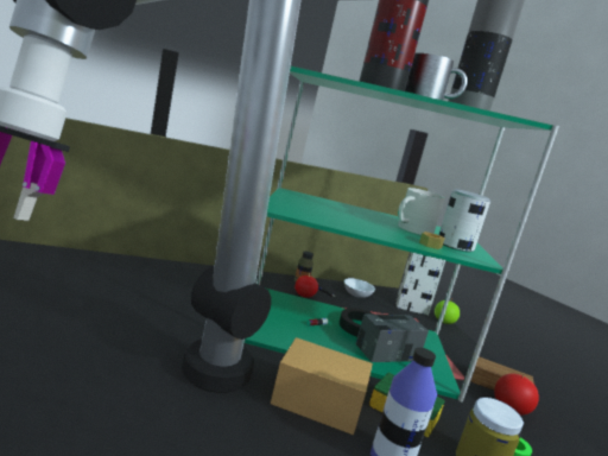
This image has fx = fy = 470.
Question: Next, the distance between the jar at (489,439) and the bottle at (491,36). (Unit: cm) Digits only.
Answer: 72.1

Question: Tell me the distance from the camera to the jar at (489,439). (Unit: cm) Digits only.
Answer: 69.2

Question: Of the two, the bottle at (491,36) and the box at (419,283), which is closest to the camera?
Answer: bottle

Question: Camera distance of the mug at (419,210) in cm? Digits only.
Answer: 97.3

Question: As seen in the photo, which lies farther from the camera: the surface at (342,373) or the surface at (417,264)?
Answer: surface at (417,264)

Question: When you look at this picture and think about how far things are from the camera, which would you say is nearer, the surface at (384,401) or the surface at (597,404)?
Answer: surface at (384,401)

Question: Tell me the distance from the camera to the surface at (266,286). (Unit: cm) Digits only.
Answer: 123.6

